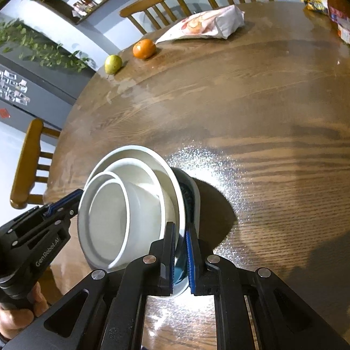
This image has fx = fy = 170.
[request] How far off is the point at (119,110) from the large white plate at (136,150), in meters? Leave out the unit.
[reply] 0.228
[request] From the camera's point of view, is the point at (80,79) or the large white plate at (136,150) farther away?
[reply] point at (80,79)
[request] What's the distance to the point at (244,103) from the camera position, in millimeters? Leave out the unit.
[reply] 188
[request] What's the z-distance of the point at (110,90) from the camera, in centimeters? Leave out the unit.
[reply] 39.5
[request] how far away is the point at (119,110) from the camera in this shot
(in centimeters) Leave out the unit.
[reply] 32.7
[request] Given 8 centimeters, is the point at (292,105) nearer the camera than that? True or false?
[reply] False.
